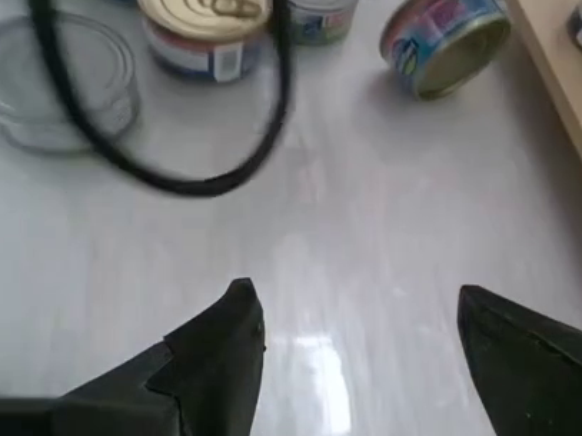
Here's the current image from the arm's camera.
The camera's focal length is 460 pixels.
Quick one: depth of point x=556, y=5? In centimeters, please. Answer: approximately 37.3 centimeters
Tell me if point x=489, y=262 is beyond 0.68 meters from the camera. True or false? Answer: false
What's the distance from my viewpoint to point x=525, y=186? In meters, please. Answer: approximately 0.330 meters
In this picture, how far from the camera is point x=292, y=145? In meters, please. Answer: approximately 0.316 meters
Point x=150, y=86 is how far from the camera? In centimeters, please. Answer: approximately 32.2 centimeters
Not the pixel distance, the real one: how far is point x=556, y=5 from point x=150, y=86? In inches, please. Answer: approximately 13.2 inches
